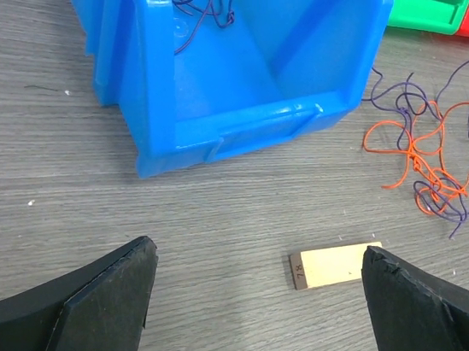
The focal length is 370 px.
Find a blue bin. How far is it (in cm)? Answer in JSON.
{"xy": [261, 84], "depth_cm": 29.3}
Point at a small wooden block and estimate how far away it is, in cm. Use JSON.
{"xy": [322, 266], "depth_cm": 25.1}
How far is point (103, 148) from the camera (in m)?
0.22
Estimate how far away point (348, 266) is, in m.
0.26
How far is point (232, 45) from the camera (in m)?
0.29
